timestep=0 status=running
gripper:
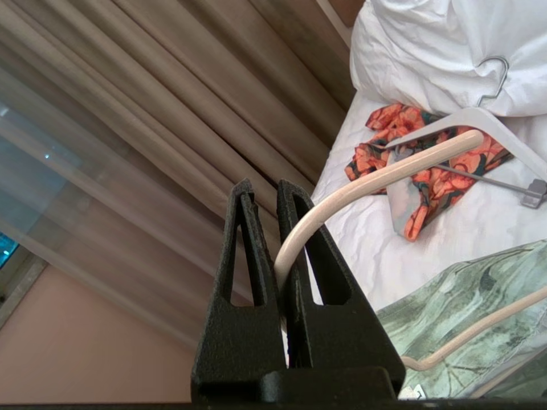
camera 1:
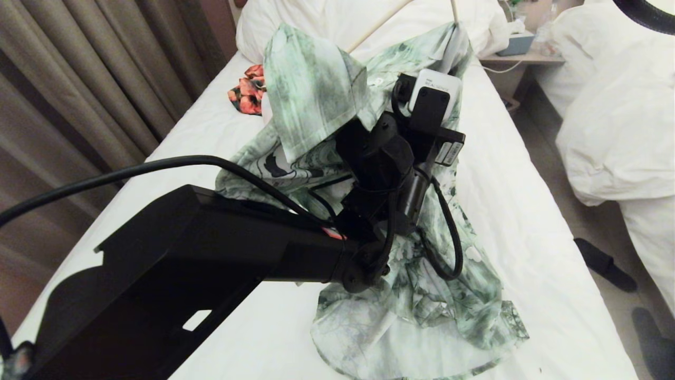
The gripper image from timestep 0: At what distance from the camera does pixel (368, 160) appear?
97.0 centimetres
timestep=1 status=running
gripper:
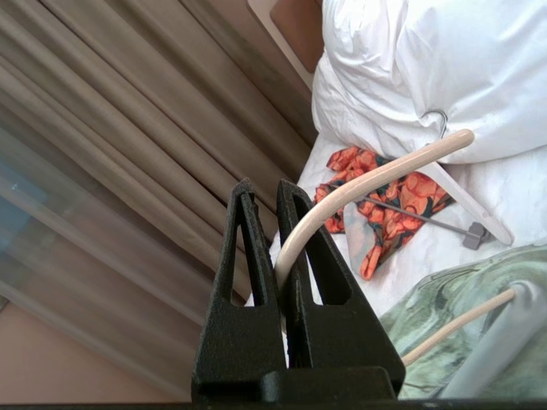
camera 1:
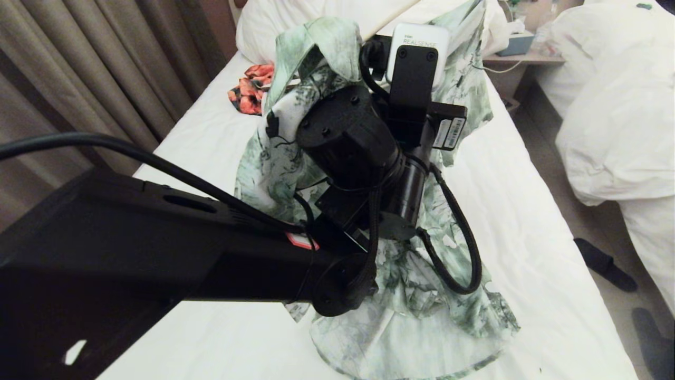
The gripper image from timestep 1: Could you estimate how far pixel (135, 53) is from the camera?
153.2 centimetres
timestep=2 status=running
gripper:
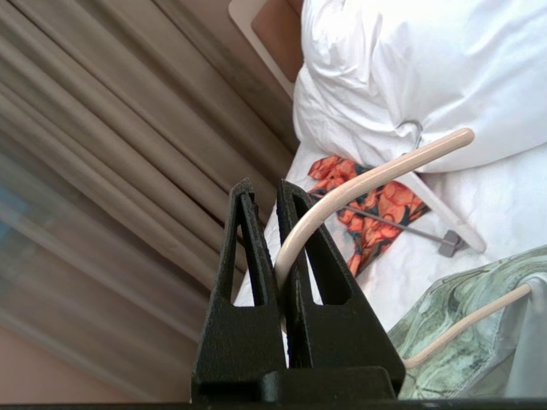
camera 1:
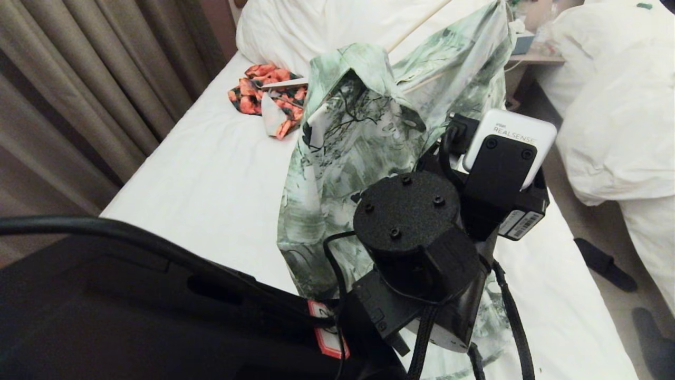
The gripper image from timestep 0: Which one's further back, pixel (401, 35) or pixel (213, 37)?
Pixel (213, 37)
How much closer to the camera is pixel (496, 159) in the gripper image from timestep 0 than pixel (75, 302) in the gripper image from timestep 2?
58.2 centimetres
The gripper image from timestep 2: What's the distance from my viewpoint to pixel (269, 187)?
195.5 centimetres
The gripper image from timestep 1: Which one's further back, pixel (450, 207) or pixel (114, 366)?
Pixel (114, 366)
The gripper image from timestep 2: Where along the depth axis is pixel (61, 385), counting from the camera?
126.7 centimetres
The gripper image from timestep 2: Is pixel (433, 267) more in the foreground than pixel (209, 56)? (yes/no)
Yes
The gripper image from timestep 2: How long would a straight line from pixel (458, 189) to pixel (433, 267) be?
18.8 centimetres
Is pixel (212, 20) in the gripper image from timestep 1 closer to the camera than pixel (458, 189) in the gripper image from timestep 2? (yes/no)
No
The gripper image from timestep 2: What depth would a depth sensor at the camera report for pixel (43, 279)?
127.8 centimetres
